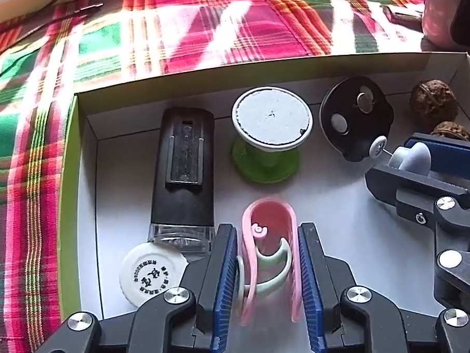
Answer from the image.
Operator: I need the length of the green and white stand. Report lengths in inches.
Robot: 1.7
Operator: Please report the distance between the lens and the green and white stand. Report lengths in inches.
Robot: 5.1
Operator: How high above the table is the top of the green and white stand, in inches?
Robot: 1.3
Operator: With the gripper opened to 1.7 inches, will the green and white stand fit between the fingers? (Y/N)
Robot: Y
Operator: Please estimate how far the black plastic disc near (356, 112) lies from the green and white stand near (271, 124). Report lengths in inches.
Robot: 1.9
